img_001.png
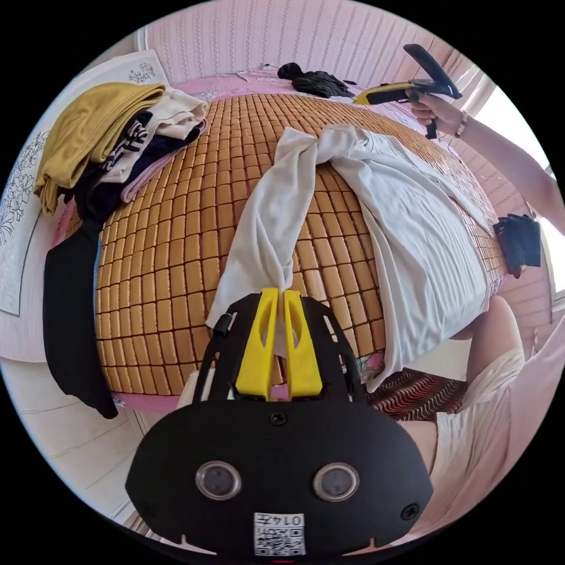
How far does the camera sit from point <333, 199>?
~23.4 cm
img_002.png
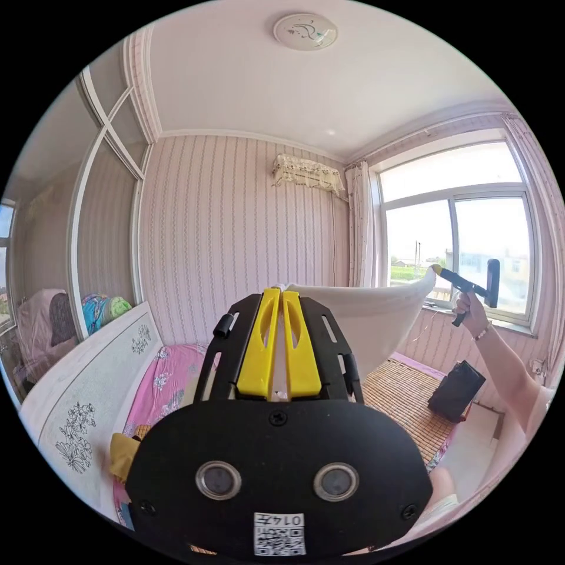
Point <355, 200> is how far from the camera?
~207.8 cm
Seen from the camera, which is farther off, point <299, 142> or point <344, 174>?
point <344, 174>
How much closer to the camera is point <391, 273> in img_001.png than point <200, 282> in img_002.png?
138.0 cm
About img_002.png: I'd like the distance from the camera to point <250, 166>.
~160.9 cm
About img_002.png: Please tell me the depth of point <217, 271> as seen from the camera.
~165.6 cm
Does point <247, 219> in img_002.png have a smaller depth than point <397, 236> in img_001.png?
no
